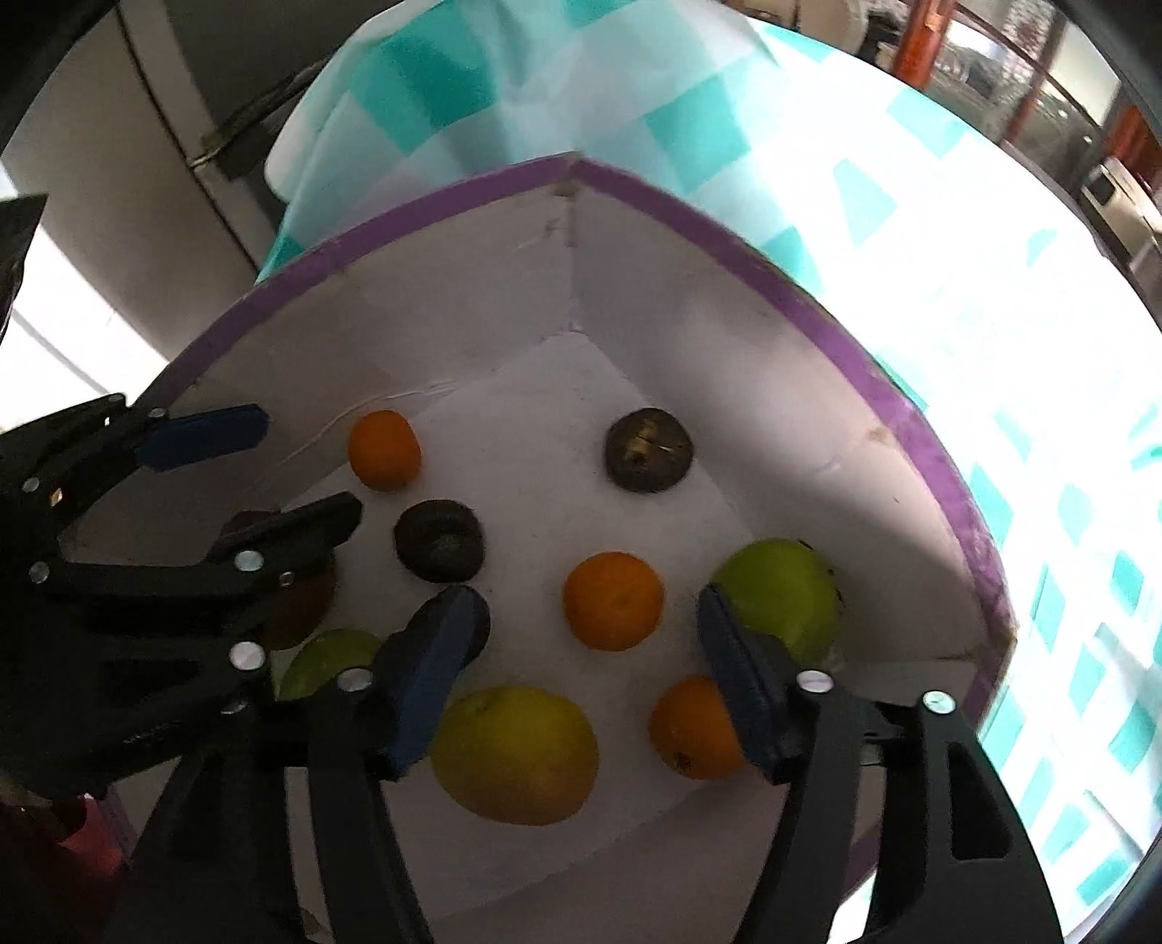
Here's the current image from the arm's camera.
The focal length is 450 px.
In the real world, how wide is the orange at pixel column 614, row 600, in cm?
4.1
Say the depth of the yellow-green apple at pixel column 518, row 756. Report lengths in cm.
12.9
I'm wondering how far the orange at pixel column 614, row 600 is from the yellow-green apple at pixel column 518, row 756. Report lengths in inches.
2.7
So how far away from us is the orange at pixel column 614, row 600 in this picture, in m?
0.166
